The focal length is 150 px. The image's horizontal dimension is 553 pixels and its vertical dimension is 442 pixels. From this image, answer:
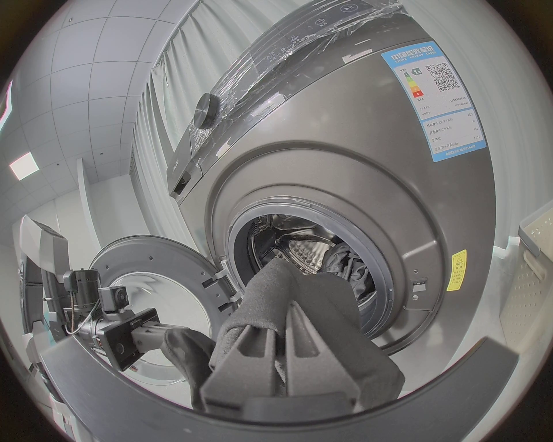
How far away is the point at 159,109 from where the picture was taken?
1.07m

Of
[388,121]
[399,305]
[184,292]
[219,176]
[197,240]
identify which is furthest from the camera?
[197,240]

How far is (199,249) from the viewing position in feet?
1.35

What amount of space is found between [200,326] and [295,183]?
404 millimetres

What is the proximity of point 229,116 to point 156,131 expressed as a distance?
1663mm

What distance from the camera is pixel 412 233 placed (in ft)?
0.40

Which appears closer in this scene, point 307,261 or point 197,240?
point 197,240

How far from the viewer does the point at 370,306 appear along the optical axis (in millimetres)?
236

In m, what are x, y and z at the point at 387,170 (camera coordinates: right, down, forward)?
(0.102, -0.046, 0.115)

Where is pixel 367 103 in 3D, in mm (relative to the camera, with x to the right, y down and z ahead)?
(81, -104, 99)

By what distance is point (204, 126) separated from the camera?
7.64 inches

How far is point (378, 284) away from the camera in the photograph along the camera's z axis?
15.8cm

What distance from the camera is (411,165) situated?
10.0cm

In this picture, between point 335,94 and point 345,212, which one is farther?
point 345,212

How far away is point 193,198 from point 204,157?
11.6 cm

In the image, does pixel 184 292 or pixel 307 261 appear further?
pixel 307 261

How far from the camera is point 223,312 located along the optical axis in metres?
0.33

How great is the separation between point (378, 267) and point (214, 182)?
278 millimetres

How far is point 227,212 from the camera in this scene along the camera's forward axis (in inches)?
11.00

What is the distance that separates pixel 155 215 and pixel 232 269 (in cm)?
242.1

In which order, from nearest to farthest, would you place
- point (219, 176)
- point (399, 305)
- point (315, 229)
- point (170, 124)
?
point (399, 305) < point (219, 176) < point (315, 229) < point (170, 124)

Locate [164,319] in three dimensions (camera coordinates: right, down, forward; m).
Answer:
(-0.277, 0.244, 0.273)

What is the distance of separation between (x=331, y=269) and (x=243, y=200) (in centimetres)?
29.0
